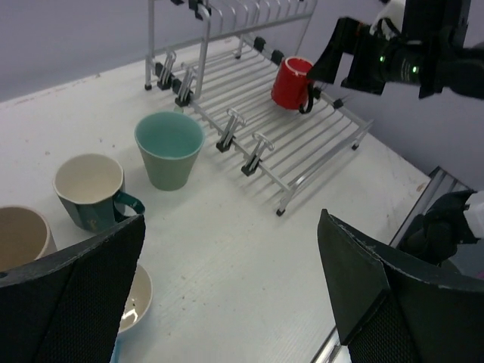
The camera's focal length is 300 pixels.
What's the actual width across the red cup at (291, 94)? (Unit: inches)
Around 3.3 in across.

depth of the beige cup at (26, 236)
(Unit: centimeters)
Around 35.2 cm.

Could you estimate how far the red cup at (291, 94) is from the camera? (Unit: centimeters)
Depth: 64.2 cm.

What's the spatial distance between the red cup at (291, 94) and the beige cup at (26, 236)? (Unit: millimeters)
Looks like 532 mm.

